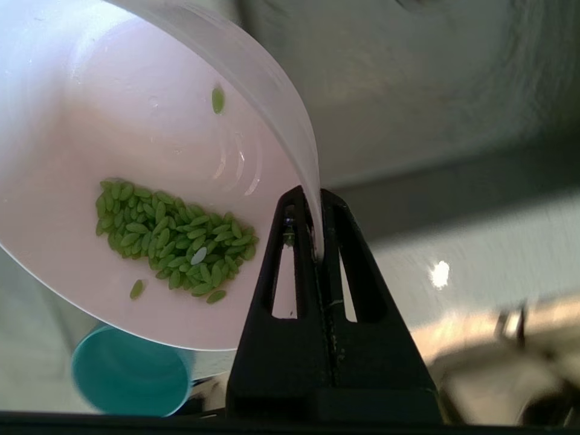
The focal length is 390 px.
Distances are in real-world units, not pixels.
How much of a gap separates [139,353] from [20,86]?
33.9 cm

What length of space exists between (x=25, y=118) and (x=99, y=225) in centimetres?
4.9

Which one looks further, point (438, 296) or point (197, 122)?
point (438, 296)

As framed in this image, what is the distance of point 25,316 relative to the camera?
39.6 centimetres

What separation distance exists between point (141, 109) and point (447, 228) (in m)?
0.33

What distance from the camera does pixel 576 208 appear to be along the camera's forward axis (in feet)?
1.26

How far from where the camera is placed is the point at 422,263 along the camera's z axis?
1.301 ft

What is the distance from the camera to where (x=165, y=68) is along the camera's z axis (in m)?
0.14

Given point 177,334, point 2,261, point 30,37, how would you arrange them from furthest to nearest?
point 2,261 → point 177,334 → point 30,37

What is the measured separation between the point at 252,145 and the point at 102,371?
34.2 cm

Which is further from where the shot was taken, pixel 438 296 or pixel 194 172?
pixel 438 296

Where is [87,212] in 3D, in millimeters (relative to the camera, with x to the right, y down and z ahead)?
(-86, -2, 160)

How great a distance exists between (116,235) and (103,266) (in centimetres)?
1.4

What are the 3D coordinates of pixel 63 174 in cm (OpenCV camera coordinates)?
(-9.1, -1.7, 15.2)

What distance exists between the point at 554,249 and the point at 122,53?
42.0 centimetres

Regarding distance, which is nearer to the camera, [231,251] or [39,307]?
[231,251]

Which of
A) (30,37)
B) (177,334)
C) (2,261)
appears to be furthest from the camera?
(2,261)

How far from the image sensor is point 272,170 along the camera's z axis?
0.502ft

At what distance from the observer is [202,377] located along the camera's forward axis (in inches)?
15.68

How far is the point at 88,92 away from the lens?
14.3cm

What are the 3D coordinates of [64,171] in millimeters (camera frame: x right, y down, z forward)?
(-91, -19, 152)

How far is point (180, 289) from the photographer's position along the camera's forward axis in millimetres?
166

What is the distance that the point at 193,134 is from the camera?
15.5cm
